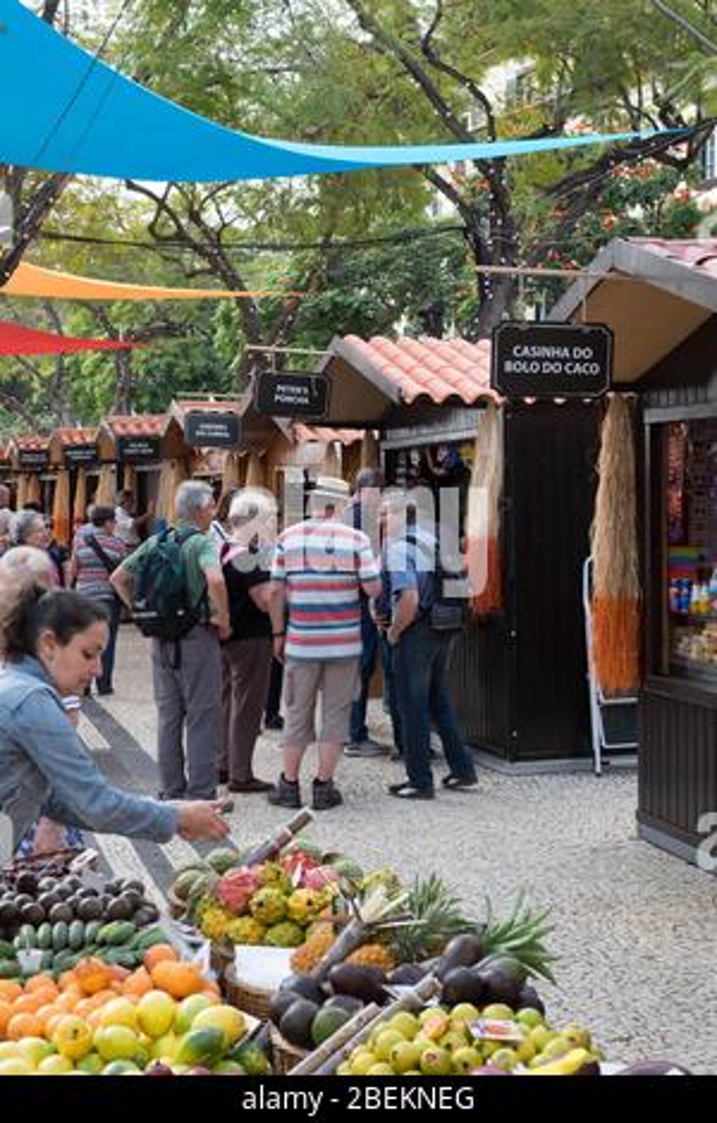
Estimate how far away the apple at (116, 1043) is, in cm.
306.4
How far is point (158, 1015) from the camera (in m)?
3.23
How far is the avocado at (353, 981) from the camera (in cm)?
349.8
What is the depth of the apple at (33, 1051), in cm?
308.4
